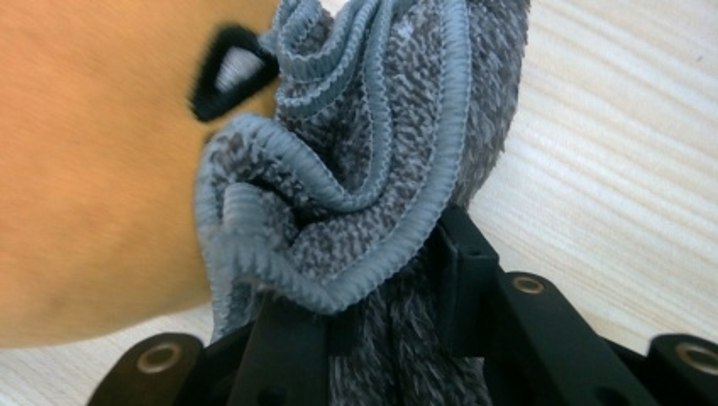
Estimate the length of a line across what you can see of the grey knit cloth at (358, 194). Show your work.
Physical size ≈ 6.7 cm
Edge pixels: (197, 178), (466, 205)
Apparent size = √((466 − 197)² + (205 − 178)²) = 270 px
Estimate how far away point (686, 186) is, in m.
0.149
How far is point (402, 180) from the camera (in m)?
0.085
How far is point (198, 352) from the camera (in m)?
0.059
